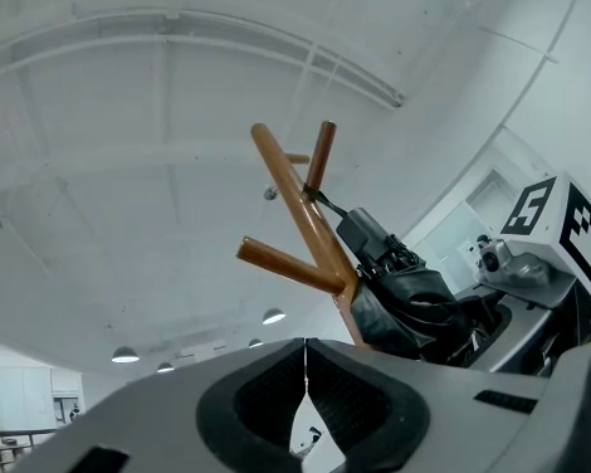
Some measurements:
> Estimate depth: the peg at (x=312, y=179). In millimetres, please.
188 millimetres
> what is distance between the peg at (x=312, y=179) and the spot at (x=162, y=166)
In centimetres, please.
247 centimetres
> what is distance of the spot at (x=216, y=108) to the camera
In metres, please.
1.71 metres
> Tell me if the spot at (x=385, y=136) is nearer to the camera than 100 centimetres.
no
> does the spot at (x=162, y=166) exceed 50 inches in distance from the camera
yes
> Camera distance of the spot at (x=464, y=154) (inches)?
65 inches
